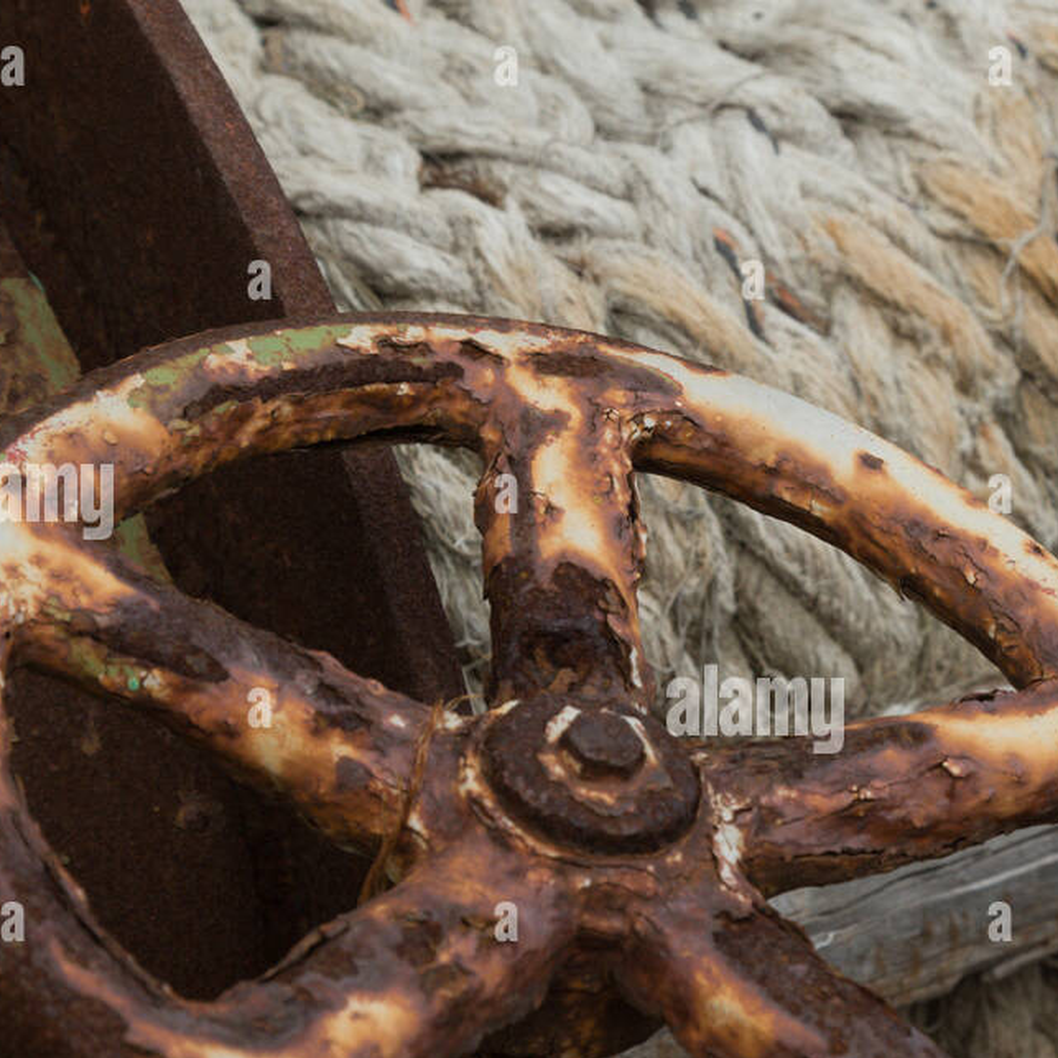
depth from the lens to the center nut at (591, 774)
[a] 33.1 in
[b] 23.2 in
a

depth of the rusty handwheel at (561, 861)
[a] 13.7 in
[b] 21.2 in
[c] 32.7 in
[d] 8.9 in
c

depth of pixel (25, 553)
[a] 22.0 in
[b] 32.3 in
b

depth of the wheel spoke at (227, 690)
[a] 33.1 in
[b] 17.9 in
a

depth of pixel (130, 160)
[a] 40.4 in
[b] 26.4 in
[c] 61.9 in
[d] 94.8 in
a

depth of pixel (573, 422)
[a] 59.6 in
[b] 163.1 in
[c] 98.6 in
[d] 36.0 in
d

